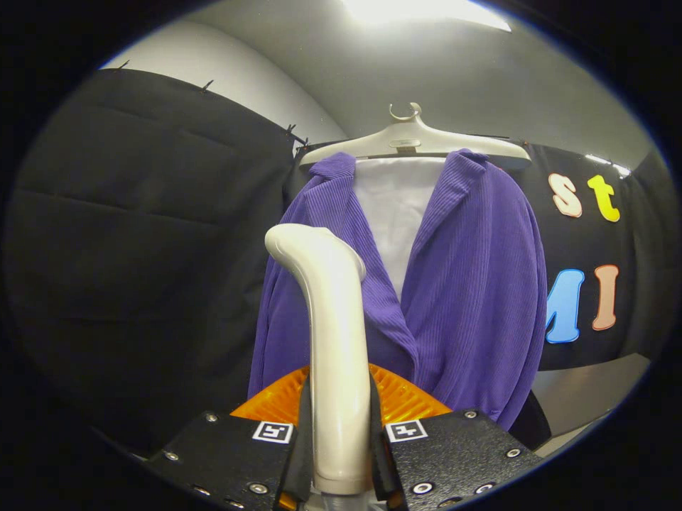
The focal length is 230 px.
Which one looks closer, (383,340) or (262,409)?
(262,409)

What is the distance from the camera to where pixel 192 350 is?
627 mm

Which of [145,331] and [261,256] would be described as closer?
[145,331]

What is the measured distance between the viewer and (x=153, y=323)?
0.525m

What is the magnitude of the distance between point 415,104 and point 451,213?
0.261m

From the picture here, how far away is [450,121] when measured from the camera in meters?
2.212

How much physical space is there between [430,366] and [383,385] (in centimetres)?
12.0

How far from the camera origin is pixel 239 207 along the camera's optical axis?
0.840m

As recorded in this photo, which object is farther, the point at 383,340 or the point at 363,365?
the point at 383,340

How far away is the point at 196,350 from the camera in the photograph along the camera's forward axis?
2.089 feet

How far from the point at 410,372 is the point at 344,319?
14.0 centimetres

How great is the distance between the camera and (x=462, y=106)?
183.7 centimetres

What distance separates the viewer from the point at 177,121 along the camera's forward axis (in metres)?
0.562

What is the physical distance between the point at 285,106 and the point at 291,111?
10.4 centimetres

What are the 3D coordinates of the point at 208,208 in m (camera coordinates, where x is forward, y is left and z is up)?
(0.715, 0.467, 0.196)

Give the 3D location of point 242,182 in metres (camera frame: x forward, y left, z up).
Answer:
(0.861, 0.404, 0.349)

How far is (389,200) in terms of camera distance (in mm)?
286

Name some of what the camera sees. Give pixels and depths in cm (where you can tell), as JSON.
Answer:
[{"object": "bright ceiling light", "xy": [423, 11]}, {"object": "white shirt", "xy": [396, 206], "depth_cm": 28.0}, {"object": "cream-white garment steamer", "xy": [332, 319], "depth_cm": 11.9}, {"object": "purple ribbed cardigan", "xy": [474, 283], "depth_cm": 20.2}, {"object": "pale floor strip", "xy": [563, 437]}, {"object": "pale hanger", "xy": [413, 139]}]
